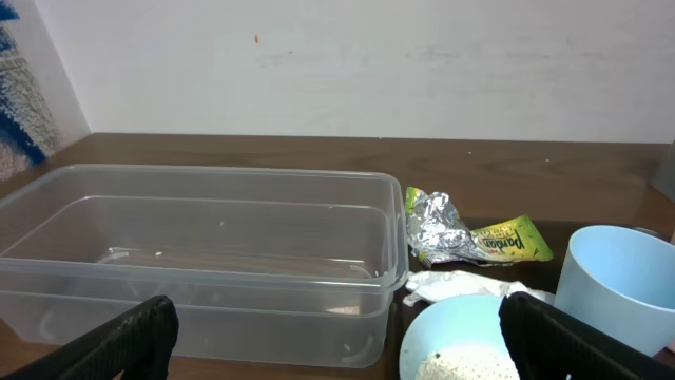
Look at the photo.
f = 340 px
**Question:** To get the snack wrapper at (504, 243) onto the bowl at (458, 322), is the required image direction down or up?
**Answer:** Down

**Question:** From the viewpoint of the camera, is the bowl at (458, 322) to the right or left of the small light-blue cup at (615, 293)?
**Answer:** Left

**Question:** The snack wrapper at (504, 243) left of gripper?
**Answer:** Nope

